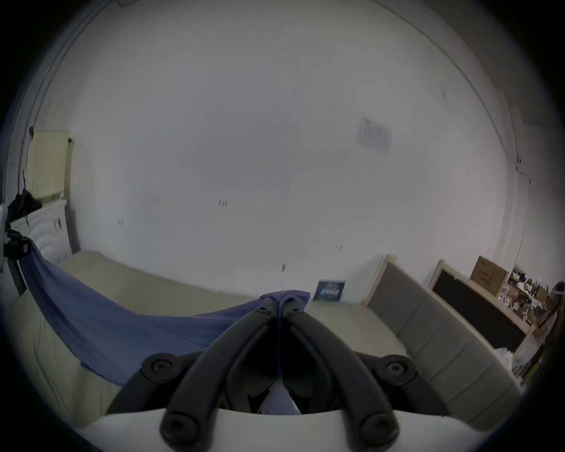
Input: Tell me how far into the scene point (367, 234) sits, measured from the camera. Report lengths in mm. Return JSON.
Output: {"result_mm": 740}
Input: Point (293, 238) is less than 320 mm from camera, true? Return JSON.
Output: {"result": false}
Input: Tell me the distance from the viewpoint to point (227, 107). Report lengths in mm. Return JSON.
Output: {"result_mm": 539}
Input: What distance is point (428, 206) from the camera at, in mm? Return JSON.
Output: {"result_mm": 762}
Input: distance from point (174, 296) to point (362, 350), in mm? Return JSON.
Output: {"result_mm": 765}
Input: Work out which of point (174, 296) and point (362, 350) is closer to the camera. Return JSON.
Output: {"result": "point (362, 350)"}
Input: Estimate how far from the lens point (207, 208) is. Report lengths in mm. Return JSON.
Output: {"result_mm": 625}
